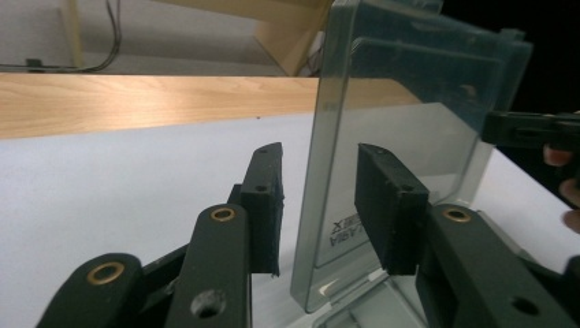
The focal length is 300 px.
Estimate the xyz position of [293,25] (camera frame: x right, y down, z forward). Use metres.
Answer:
(0.019, -0.774, 1.647)

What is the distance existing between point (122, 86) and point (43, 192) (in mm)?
150

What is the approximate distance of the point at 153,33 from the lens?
1.690 meters

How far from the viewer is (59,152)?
18.8 centimetres

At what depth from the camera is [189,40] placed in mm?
1788

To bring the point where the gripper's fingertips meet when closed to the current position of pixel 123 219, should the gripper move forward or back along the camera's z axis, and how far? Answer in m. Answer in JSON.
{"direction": "forward", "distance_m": 0.061}

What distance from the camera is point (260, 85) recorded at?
38.5cm

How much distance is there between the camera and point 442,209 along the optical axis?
0.240ft

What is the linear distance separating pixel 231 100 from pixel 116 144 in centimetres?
15.3

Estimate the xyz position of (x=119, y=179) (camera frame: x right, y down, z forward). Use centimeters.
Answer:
(-11.0, 1.0, 19.1)

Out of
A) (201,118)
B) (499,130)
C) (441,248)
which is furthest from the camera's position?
(201,118)

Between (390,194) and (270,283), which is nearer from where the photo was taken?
(390,194)

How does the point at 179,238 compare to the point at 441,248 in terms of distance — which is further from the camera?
the point at 179,238

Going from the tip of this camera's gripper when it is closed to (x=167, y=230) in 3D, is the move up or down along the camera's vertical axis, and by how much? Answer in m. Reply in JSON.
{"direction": "down", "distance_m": 0.033}

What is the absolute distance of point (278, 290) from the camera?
17.9 centimetres

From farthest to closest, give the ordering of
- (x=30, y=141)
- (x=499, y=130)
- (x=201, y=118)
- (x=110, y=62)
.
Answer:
1. (x=110, y=62)
2. (x=201, y=118)
3. (x=499, y=130)
4. (x=30, y=141)

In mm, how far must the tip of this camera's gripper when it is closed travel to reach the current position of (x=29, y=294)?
139

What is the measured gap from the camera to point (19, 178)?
0.549 ft

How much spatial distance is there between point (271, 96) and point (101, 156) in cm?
22.3

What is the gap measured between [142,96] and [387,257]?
0.920 ft

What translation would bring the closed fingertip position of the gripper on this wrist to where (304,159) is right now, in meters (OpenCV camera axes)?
(0.004, -0.012, 0.164)

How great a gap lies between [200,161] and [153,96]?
11.3 centimetres

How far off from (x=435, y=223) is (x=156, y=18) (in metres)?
2.157

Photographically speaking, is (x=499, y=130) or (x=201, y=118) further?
(x=201, y=118)

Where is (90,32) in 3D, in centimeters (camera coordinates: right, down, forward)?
(-99.3, -66.1, 147.0)

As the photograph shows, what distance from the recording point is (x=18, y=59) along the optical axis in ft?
3.842

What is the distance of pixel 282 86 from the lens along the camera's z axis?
405 millimetres
